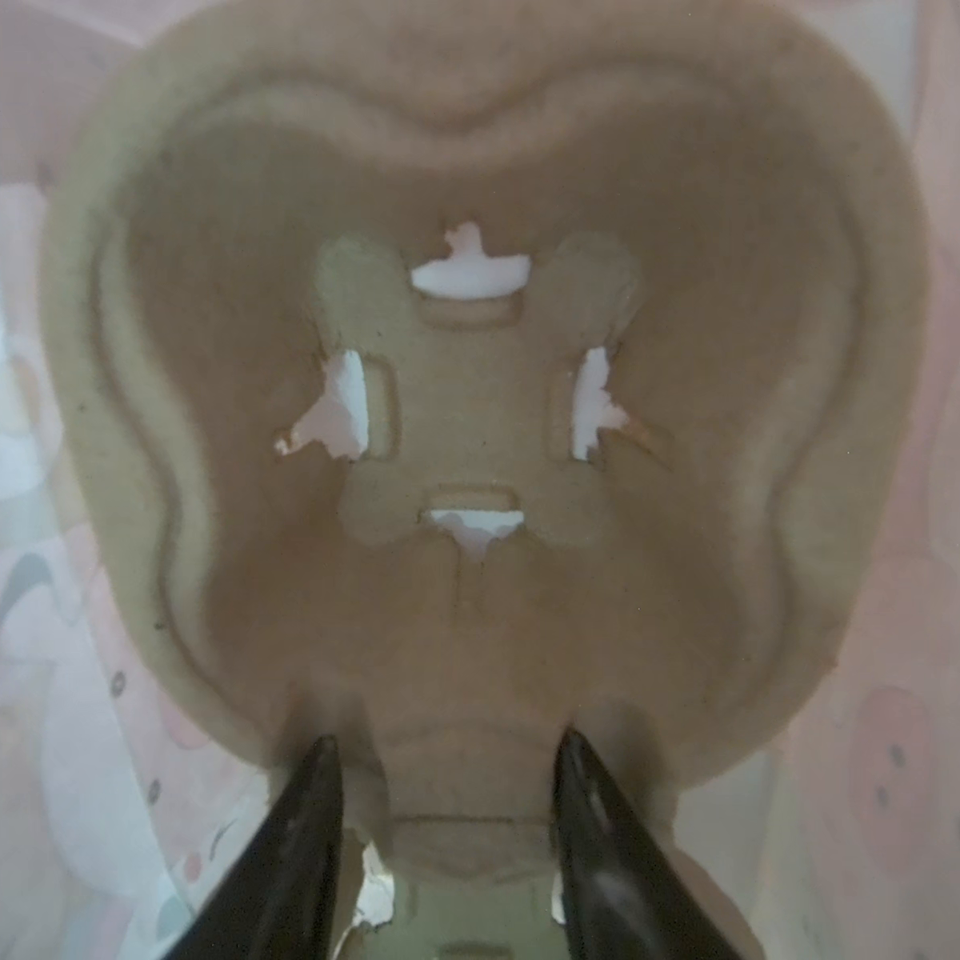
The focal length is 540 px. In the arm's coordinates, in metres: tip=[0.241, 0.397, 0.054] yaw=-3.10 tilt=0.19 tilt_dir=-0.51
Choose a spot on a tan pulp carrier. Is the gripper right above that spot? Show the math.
Tan pulp carrier: at (486, 465)
Going straight down, the gripper lands at: (444, 768)
Gap right in the image ≈ 0.002 m
Gap up in the image ≈ 0.037 m
Image right, in the arm's axes = (cos(yaw), sin(yaw)) = (cos(-3.10), sin(-3.10)) = (-0.999, -0.042)
Image up, in the arm's axes = (-sin(yaw), cos(yaw)) = (0.042, -0.999)
Move = gap right * image right + gap up * image up = 0.002 * (-0.999, -0.042) + 0.037 * (0.042, -0.999) = (0.000, -0.037) m
Target = tip + move = (0.241, 0.397) + (0.000, -0.037) = (0.241, 0.360) m
Length of the move = sqrt(0.000^2 + (-0.037)^2) = 0.037 m
Lined up (within 0.02 m)? 0.037 >= 0.02, so no
